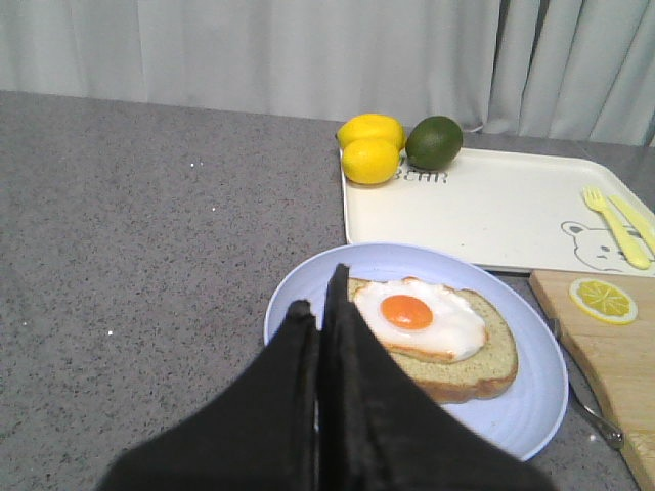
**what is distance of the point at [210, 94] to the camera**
0.757 meters, roughly.

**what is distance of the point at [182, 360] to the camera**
0.375 meters, roughly.

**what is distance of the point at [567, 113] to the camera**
0.797 meters, roughly.

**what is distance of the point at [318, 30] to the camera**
0.708 meters, roughly.

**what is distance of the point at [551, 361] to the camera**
0.379 meters, roughly.

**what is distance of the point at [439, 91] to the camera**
0.771 meters, roughly.

